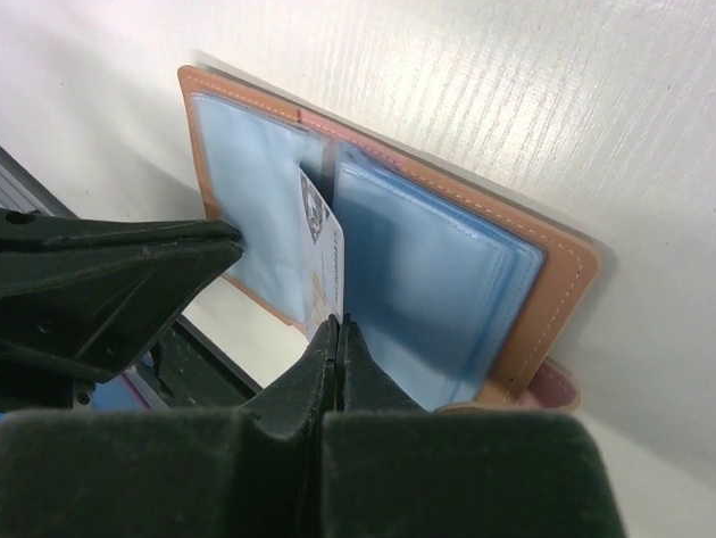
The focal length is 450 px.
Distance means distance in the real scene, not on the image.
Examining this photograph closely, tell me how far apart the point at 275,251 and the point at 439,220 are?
0.08 m

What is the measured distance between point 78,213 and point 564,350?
35.9cm

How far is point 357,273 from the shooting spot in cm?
15.5

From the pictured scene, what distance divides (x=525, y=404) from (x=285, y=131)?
11.5 centimetres

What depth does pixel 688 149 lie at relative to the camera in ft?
0.29

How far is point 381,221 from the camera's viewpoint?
137 millimetres

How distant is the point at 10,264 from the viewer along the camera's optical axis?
0.521 ft

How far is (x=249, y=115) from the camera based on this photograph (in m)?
0.15

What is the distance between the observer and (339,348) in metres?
0.12

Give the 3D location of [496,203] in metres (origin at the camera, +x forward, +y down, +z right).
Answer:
(0.115, -0.017, 0.036)

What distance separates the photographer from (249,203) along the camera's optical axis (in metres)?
0.18

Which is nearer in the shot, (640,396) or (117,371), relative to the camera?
(640,396)

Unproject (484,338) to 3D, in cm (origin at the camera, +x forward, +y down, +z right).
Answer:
(13.1, 2.0, 3.7)

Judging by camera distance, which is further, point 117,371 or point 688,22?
point 117,371

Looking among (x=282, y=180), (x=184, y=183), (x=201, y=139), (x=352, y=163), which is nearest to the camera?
(x=352, y=163)

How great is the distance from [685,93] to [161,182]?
22.6 cm

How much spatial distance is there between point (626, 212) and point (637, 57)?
1.26 inches

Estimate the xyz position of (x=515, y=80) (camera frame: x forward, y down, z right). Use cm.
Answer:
(10.3, -4.4, 3.7)

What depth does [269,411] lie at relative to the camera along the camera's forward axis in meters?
0.08

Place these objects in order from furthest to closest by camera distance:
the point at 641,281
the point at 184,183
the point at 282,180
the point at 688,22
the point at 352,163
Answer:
the point at 184,183 → the point at 282,180 → the point at 352,163 → the point at 641,281 → the point at 688,22

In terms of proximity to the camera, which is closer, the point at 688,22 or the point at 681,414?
the point at 688,22

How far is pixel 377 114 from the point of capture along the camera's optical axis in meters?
0.13

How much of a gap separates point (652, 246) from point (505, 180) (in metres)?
0.04
